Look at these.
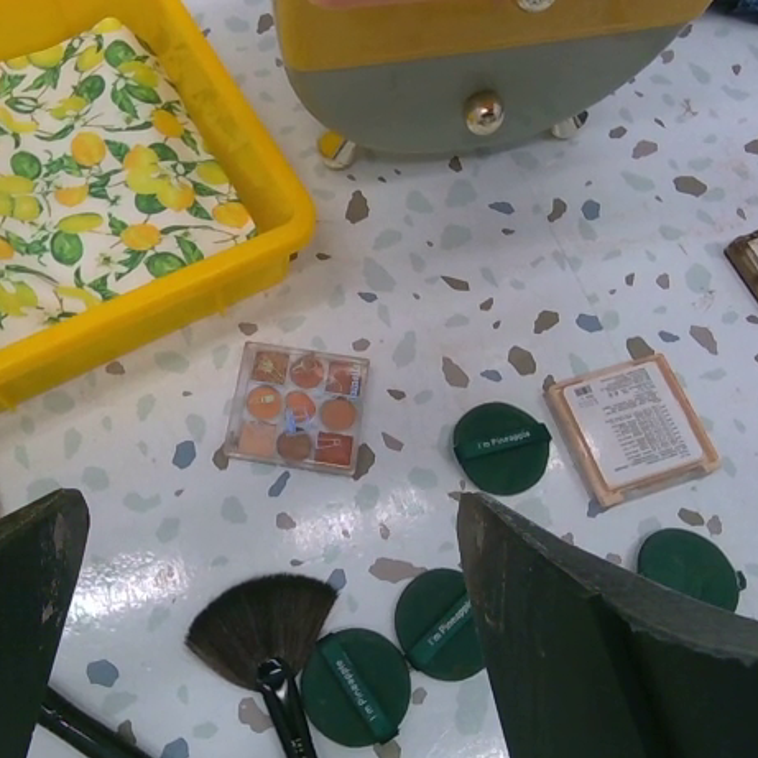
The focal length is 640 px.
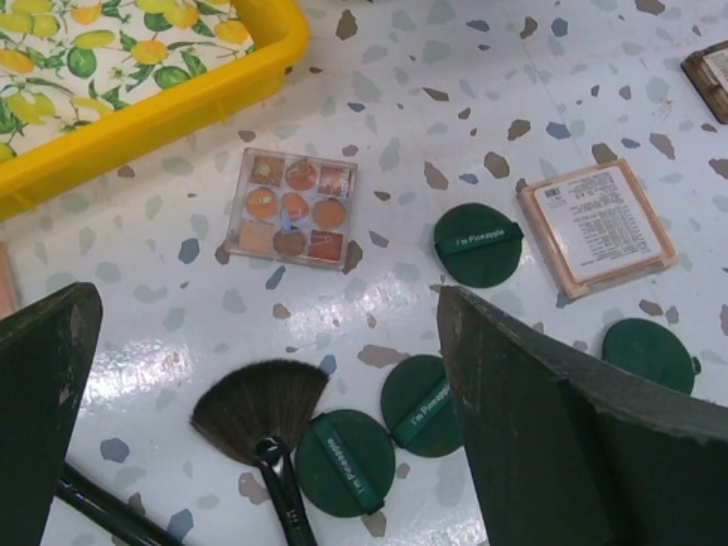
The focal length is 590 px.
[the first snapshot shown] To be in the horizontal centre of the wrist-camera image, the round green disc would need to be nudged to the left.
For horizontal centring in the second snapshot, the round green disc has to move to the left.
